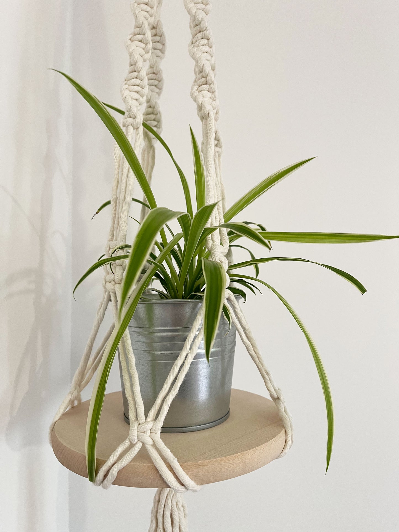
The width across the galvanized metal pot located at (x=161, y=354) works out to 0.134m.
The distance from the camera to the galvanized metal pot located at (x=161, y=354) is 0.568m.
A ruler laid along the light beech wood disc located at (x=189, y=448) would read about 0.237m.
At full length, the metal bucket rim located at (x=177, y=301) measures close to 0.111m.
